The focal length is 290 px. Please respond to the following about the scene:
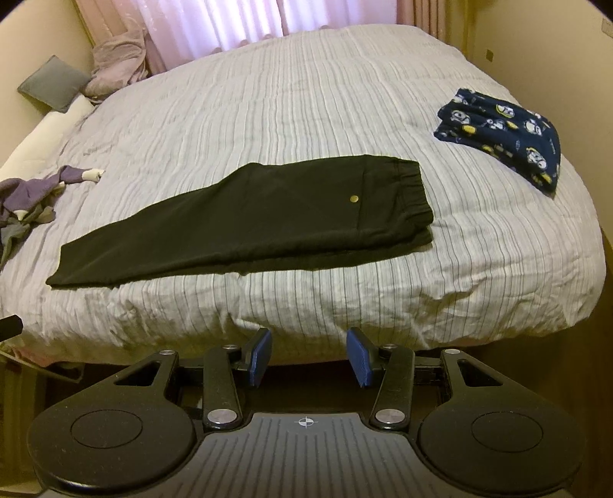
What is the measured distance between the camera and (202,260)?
0.44m

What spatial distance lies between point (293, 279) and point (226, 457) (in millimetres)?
369

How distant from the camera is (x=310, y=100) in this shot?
2.381ft

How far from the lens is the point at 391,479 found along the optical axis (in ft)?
0.13

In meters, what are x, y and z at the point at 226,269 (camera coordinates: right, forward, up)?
(-0.126, 0.434, -0.002)

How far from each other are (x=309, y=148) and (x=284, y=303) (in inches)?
14.80

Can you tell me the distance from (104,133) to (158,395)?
1.33 meters

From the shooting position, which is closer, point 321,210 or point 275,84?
point 321,210

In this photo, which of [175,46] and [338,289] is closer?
[338,289]

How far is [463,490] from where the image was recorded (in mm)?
35

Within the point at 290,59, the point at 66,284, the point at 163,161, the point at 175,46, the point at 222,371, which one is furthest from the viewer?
the point at 175,46

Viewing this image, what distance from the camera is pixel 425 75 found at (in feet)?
2.42

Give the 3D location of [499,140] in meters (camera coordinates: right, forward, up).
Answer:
(0.402, 0.468, 0.269)

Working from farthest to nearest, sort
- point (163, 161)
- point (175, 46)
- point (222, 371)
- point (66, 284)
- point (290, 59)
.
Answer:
point (175, 46)
point (290, 59)
point (163, 161)
point (66, 284)
point (222, 371)

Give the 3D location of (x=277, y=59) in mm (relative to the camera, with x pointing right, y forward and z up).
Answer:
(-122, 951, 843)

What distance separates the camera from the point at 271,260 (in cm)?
43.1

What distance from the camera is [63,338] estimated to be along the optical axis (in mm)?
502

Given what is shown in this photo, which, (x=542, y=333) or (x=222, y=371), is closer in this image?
(x=222, y=371)

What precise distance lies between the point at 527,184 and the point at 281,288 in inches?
21.09

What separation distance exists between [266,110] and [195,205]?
403 millimetres

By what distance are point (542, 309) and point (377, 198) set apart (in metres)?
0.36

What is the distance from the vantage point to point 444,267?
40.6 cm

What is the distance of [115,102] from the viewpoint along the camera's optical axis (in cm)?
110.3
